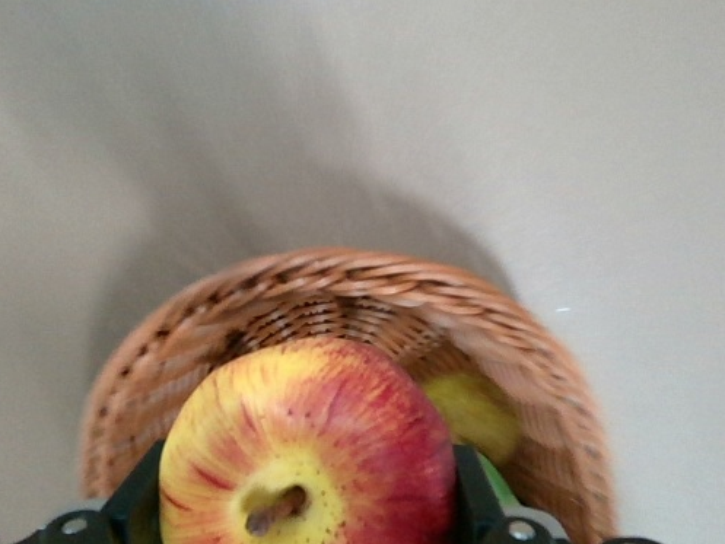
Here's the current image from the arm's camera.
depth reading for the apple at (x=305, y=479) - 0.116 meters
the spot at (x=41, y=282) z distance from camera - 0.285 meters
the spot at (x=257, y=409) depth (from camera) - 0.118 meters
